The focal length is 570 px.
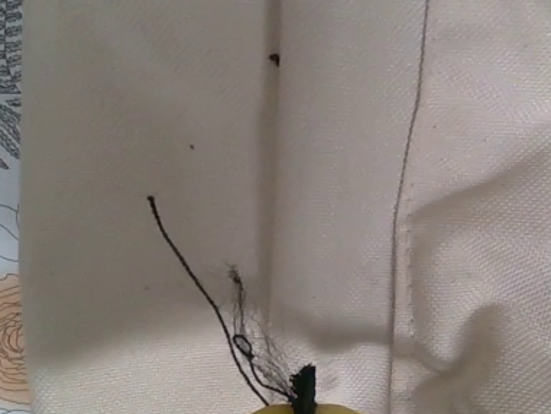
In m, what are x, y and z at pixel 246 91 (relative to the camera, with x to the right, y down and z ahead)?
(-0.008, -0.031, 0.152)

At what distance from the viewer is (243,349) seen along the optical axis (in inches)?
5.99

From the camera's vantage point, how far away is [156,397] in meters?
0.151

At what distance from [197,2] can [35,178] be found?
0.208 ft

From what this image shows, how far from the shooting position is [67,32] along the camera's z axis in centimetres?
14.8

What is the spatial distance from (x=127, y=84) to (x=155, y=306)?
0.193 ft

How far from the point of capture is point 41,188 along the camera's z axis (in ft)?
0.496

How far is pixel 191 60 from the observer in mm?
150

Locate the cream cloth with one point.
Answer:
[519, 168]

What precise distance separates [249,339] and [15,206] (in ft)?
0.260

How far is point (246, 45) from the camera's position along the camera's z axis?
0.151m

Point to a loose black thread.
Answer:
(204, 293)

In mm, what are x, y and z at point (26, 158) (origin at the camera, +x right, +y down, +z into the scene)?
(-67, -13, 154)

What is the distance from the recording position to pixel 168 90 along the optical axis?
0.493 feet

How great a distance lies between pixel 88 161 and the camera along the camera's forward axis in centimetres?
15.0

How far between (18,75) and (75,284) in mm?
65
